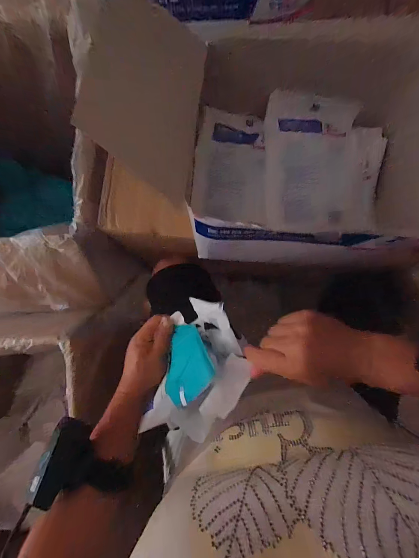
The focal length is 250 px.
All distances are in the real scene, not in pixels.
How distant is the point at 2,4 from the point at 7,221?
52.4cm

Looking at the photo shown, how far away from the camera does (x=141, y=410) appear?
0.310 metres

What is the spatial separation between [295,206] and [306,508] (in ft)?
0.981

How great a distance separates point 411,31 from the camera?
28.3 cm

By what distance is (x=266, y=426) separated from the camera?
24.9 cm

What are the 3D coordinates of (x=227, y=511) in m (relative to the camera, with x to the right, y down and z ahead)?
(0.012, 0.150, 0.160)

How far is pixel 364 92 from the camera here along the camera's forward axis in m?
0.331

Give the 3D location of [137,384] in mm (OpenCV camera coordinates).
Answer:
(-93, 136, 318)

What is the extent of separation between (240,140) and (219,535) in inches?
15.16

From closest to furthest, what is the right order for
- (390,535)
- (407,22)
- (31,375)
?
(390,535) < (407,22) < (31,375)

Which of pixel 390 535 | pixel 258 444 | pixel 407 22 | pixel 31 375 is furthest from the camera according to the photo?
pixel 31 375

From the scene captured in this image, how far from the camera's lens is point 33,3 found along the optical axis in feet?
1.413

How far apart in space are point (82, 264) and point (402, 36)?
54.7 centimetres

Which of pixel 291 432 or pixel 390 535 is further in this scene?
pixel 291 432

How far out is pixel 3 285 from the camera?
1.543ft

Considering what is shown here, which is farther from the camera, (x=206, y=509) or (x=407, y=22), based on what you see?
(x=407, y=22)

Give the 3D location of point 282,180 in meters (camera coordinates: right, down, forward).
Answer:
(0.096, -0.129, 0.324)

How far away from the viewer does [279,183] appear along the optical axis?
0.324 m

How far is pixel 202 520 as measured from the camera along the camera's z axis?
15.7cm

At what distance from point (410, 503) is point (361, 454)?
0.104 ft

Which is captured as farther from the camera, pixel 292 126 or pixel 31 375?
pixel 31 375

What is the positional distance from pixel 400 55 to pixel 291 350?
0.373 meters

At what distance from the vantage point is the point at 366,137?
33.4cm
